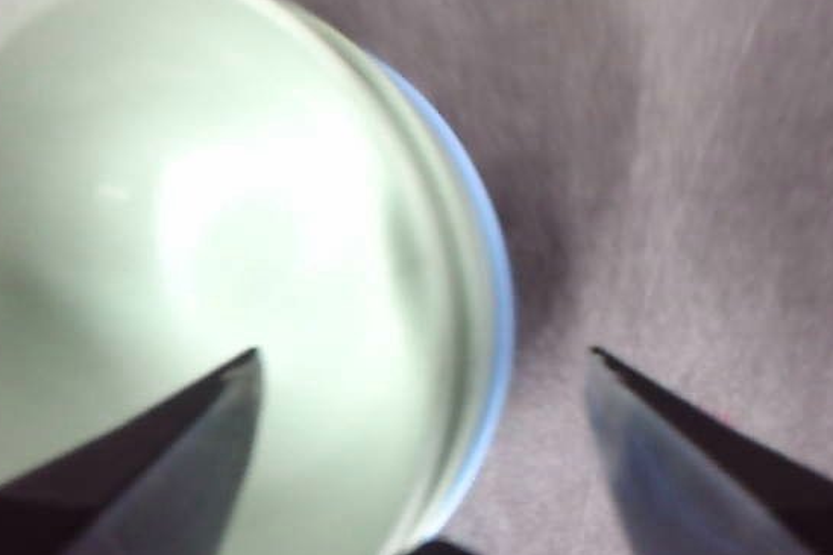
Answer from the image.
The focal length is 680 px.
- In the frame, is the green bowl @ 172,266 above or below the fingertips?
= above
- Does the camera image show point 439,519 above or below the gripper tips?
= below
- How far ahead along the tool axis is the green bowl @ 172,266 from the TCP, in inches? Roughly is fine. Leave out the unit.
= 3
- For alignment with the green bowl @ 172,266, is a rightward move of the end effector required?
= no
